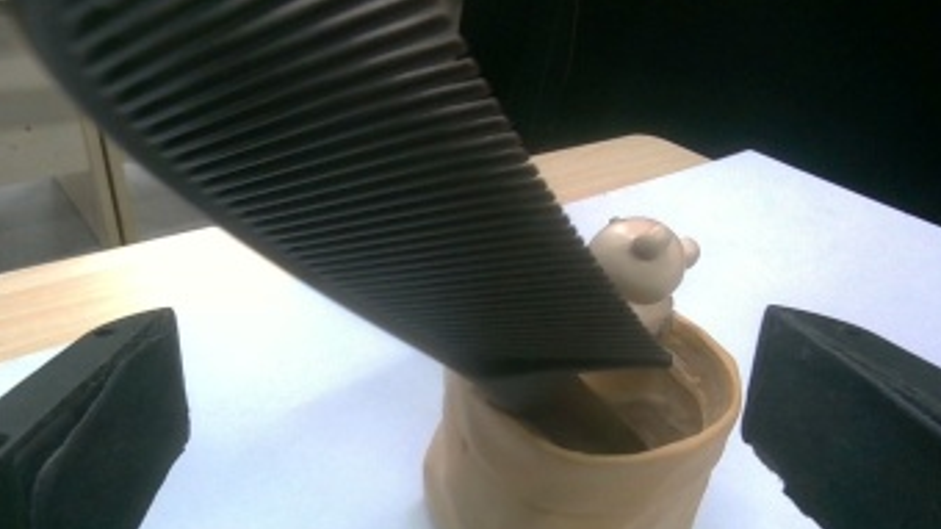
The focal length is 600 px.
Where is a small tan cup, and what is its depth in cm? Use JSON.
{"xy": [563, 522], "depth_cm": 14.2}
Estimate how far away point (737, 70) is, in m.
1.094
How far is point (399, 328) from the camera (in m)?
0.107
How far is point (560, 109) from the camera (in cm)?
145.4
